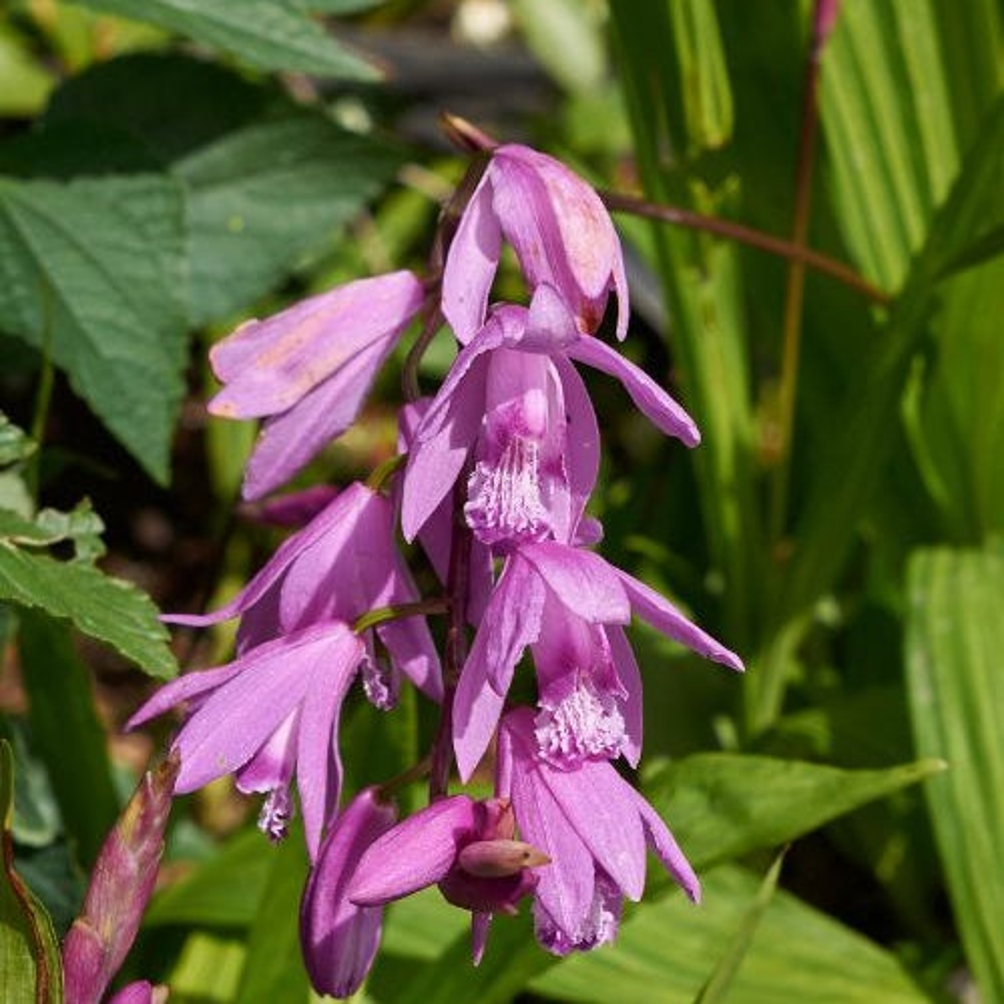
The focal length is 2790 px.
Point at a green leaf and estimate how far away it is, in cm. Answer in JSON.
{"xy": [760, 798], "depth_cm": 51.5}
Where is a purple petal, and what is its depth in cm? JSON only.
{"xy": [324, 739], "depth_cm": 44.0}
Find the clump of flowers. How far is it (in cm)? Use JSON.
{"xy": [486, 569], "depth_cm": 45.2}
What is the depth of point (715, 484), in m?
0.679
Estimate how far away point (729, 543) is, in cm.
68.8
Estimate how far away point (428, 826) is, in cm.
42.4
